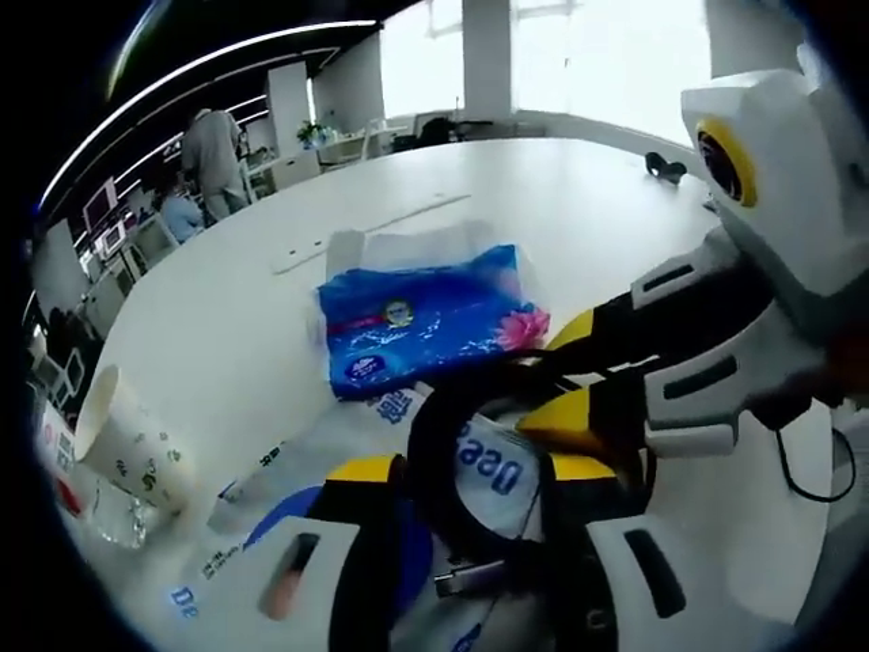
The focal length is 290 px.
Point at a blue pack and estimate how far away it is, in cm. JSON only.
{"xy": [405, 325], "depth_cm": 16.5}
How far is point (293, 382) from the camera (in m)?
0.162
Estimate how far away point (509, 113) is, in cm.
210.0
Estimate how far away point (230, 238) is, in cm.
39.8
